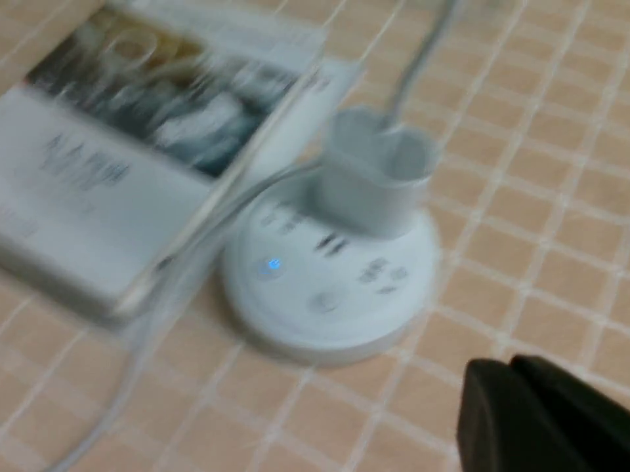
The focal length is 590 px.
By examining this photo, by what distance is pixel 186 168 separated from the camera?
16.04 inches

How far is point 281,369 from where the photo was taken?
36.6 cm

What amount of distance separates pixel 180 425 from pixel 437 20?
0.393 m

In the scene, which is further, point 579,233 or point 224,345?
point 579,233

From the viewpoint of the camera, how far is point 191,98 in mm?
443

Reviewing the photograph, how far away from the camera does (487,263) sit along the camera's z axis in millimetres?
404

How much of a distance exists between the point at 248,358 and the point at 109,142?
0.185 m

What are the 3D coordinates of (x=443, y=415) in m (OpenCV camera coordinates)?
(0.075, 0.105, 0.350)

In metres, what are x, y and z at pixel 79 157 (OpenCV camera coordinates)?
(-0.166, -0.055, 0.415)

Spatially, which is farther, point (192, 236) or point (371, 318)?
point (192, 236)

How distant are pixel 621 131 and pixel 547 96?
0.196ft

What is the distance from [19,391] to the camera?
357 mm

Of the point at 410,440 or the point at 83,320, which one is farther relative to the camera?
the point at 83,320

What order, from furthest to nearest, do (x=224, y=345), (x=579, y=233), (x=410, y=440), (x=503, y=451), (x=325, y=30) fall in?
(x=325, y=30), (x=579, y=233), (x=224, y=345), (x=410, y=440), (x=503, y=451)

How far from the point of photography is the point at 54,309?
386mm

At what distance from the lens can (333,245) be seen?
0.378 metres

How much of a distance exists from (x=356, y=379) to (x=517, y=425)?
0.919 feet

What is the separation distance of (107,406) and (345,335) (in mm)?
150

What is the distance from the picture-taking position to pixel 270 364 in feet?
1.205

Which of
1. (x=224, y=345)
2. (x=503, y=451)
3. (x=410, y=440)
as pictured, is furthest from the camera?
(x=224, y=345)

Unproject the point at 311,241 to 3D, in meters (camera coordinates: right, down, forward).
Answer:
(-0.002, 0.004, 0.380)

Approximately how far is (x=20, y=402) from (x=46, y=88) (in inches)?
9.32

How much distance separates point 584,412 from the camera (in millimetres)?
90
